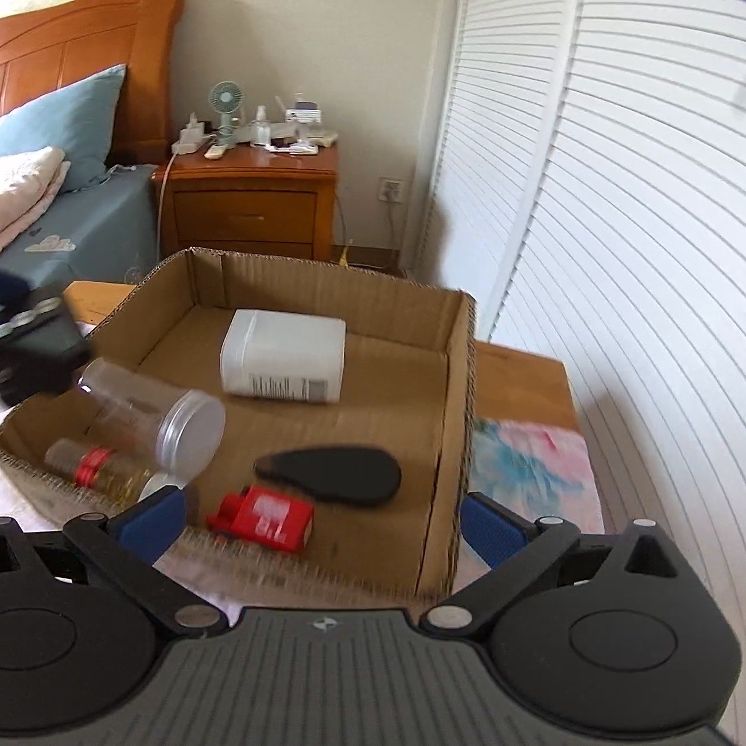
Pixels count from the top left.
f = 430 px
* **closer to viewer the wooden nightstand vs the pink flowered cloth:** the pink flowered cloth
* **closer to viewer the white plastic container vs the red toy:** the red toy
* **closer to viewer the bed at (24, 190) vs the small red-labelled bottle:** the small red-labelled bottle
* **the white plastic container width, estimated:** 84 mm
